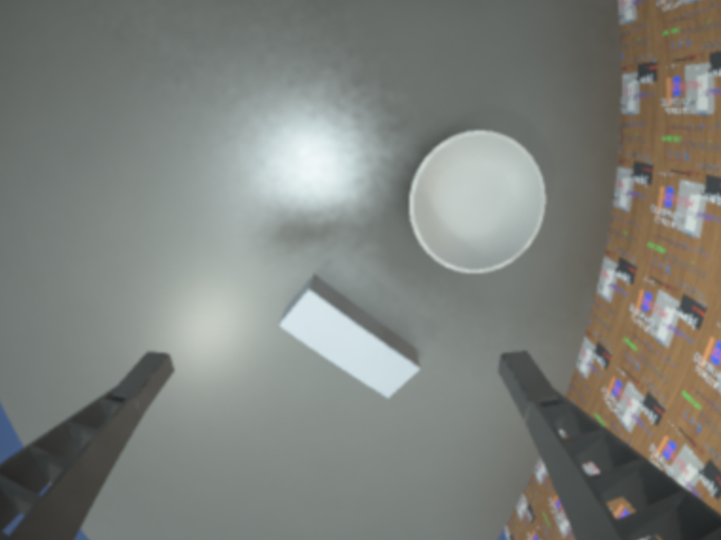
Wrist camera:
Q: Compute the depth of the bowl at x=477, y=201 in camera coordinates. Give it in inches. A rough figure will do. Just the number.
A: 12
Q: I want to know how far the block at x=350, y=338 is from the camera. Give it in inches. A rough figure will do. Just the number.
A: 12
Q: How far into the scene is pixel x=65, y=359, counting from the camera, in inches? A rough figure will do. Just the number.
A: 15
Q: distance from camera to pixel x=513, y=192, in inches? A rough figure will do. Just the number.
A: 12
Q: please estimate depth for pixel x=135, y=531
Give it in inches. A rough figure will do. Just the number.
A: 21
